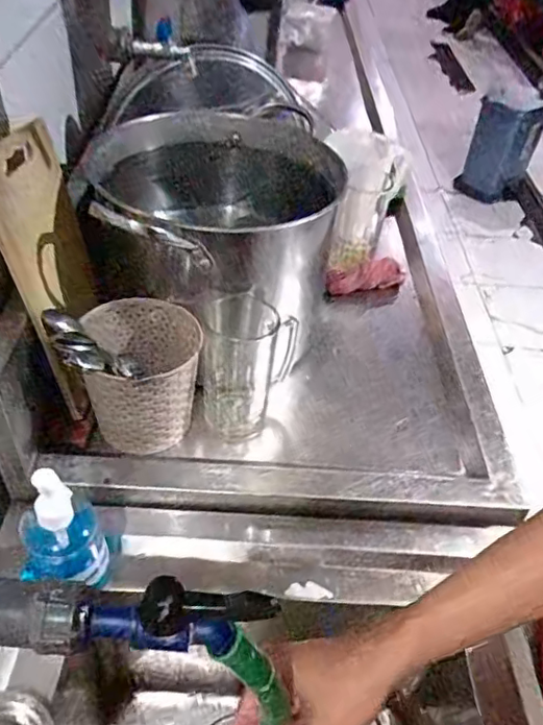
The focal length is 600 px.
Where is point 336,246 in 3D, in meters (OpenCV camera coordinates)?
(0.112, -0.197, 1.050)

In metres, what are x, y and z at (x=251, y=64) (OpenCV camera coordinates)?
(-0.029, -0.449, 0.945)

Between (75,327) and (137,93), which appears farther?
(137,93)

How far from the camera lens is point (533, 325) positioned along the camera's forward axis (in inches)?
104.02

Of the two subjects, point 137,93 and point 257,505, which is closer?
point 257,505

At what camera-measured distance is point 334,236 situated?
101.3 cm

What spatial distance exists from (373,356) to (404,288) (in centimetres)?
16.3

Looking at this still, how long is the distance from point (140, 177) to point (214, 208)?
112 mm

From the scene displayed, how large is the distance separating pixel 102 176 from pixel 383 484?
566 mm

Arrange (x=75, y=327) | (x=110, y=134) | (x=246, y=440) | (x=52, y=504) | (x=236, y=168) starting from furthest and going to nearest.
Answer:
(x=236, y=168) > (x=110, y=134) > (x=246, y=440) > (x=75, y=327) > (x=52, y=504)

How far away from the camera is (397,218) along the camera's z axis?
44.25 inches

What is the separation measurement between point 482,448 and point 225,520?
341mm

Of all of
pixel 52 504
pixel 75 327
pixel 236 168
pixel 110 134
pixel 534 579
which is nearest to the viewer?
pixel 534 579

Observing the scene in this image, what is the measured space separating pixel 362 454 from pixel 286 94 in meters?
0.586

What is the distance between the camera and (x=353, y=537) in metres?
0.673

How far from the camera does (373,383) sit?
88.2 centimetres

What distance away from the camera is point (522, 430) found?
90.07 inches

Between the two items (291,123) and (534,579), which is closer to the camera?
(534,579)

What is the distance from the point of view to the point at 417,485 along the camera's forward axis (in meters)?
0.711

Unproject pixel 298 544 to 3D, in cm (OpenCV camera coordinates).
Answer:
(3.1, 20.6, 66.3)

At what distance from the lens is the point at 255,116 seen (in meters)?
0.927

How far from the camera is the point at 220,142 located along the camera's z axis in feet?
3.015

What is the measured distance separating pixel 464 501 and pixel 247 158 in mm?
588
